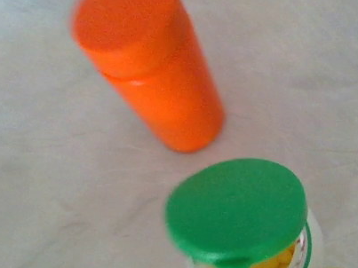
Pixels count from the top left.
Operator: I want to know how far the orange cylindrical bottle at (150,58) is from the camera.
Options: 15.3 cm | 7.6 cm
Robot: 15.3 cm
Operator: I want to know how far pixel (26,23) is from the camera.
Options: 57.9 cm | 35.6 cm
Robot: 35.6 cm
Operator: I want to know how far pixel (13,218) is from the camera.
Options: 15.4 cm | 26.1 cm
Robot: 26.1 cm
